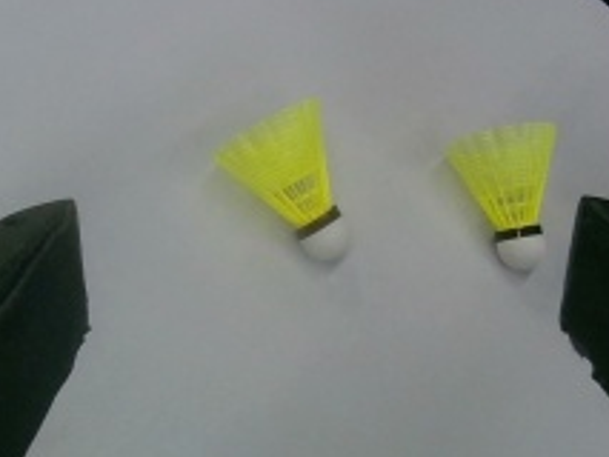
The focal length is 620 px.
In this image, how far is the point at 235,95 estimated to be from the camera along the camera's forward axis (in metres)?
0.37

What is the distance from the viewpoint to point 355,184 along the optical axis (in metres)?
0.37

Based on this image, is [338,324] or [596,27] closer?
[338,324]

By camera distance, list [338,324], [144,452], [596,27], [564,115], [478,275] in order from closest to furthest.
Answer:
[144,452] < [338,324] < [478,275] < [564,115] < [596,27]

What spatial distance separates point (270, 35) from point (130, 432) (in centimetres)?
25.7

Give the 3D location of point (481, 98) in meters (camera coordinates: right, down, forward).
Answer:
(0.122, -0.091, 0.436)

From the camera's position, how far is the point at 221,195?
34.0cm

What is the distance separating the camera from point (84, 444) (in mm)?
267

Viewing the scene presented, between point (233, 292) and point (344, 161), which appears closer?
point (233, 292)

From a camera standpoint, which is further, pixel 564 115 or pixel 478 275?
pixel 564 115

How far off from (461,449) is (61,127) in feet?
0.88

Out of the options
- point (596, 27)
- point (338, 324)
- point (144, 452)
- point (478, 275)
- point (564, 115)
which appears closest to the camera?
point (144, 452)

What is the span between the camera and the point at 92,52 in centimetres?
35.3

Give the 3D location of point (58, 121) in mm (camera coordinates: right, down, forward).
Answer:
(-134, -58, 327)

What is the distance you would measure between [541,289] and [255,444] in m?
0.20

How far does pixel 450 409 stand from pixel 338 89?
0.20 metres

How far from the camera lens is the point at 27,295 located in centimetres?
7.5

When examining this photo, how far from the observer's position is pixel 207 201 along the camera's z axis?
335 mm

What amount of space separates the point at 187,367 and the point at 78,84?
170 mm

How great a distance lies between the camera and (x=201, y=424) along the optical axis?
287mm

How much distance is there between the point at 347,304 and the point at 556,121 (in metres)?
0.22

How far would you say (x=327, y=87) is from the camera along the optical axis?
1.304ft

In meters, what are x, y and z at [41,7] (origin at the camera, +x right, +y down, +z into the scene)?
(-0.158, -0.133, 0.354)
